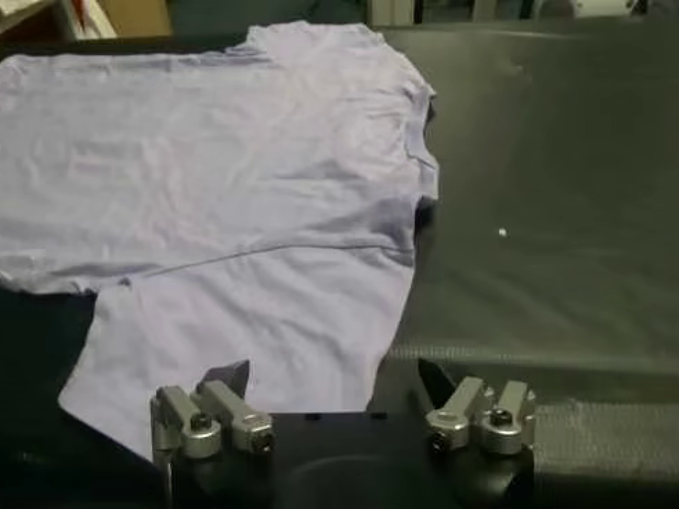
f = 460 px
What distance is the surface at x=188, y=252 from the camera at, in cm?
32.0 centimeters.
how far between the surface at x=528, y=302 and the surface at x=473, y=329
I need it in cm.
~4.2 centimeters
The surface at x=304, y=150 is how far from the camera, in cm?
Looks like 40.6 centimeters.
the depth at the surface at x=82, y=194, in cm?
About 37.4 centimeters from the camera.
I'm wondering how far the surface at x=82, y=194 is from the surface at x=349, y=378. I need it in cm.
I'd say 28.3 centimeters.
